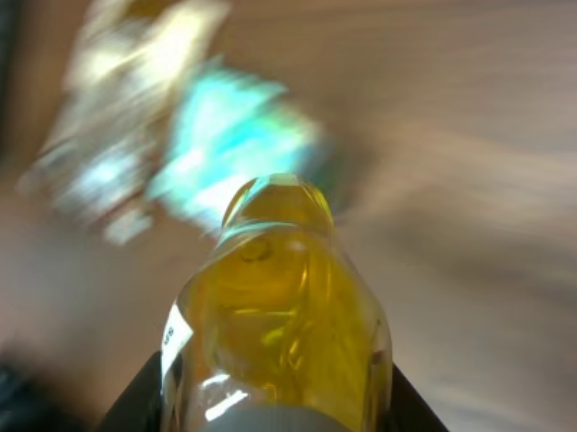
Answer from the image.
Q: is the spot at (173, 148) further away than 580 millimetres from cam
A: No.
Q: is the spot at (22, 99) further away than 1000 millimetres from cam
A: No.
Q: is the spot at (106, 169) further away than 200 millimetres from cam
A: Yes.
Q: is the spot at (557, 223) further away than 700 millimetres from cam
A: No.
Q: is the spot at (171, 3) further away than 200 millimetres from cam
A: Yes.
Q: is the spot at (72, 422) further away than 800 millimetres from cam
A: No.
